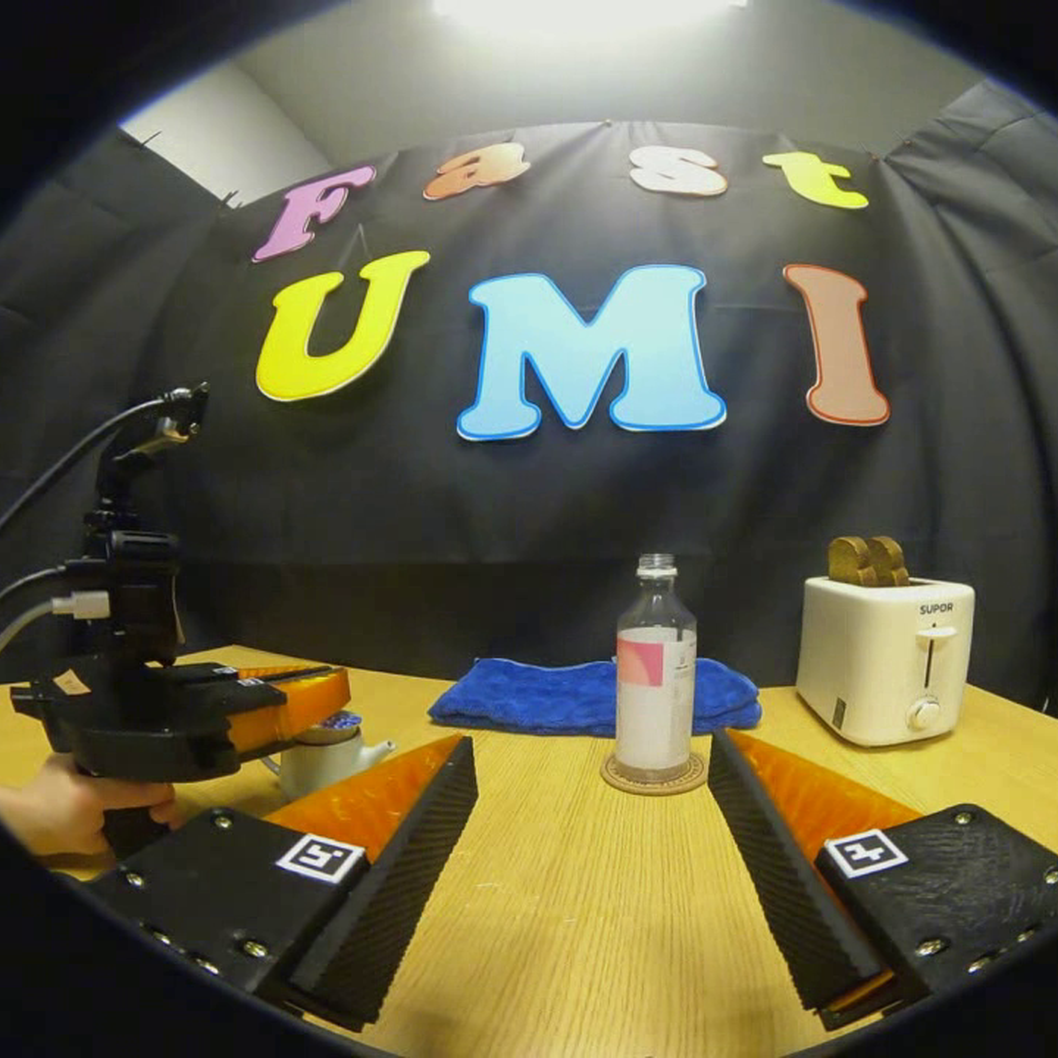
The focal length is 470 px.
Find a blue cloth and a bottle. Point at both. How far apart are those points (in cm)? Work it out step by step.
Blue cloth: at (510, 695), depth ≈ 47.8 cm
Bottle: at (654, 659), depth ≈ 31.2 cm
Gap across the image ≈ 16.4 cm
Depth gap = 47.8 - 31.2 = 16.6 cm
Straight-line distance = √(gap across the image² + depth gap²) = √(16.4² + 16.6²) = 23.3 cm
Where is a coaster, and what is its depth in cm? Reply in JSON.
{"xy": [694, 776], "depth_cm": 32.5}
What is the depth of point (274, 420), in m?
0.60
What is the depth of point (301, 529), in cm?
59.9
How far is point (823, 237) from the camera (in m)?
0.60
